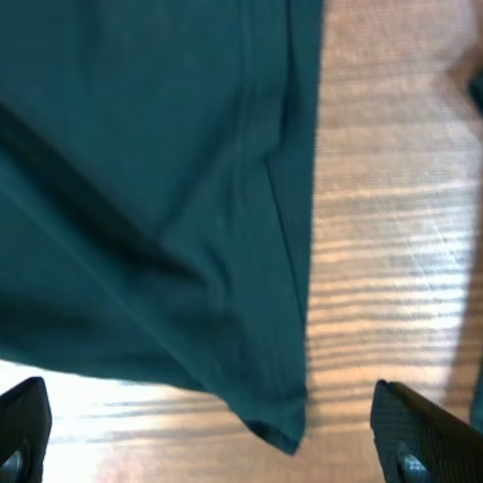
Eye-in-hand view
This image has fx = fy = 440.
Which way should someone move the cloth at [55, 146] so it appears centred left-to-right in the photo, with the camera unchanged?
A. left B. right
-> B
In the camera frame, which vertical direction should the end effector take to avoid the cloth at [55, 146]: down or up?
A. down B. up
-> A
